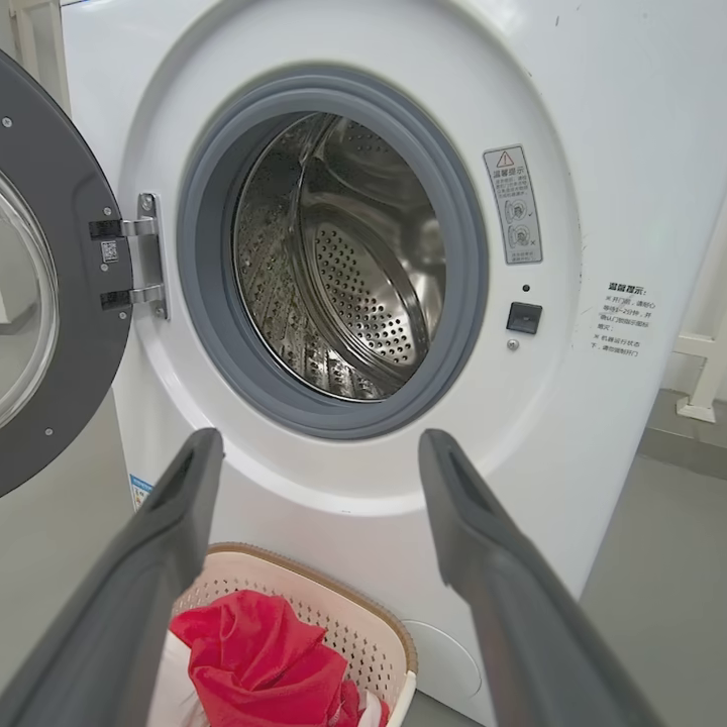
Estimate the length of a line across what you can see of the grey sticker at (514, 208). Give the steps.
Actual size ≈ 8.1 cm
Edges: (502, 148), (526, 262)
Size in the image = √((526 − 502)² + (262 − 148)²) = 116 px
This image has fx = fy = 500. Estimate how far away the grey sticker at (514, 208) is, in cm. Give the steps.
Depth = focal length × actual size / size in the image = 500 × 8.1 / 116 = 34.9 cm
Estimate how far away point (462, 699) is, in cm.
54.0
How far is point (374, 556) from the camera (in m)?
0.532
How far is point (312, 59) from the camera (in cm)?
39.6
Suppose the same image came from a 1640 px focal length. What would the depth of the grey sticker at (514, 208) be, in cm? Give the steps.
Depth = focal length × actual size / size in the image = 1640 × 8.1 / 116 = 114.5 cm
